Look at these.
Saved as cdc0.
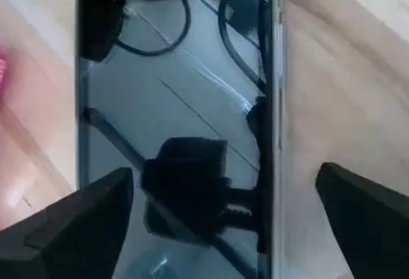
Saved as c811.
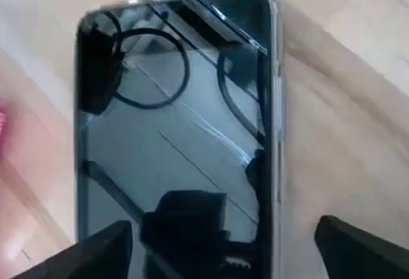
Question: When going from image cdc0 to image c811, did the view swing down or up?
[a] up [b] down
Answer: [a]

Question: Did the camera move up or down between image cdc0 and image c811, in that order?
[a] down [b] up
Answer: [b]

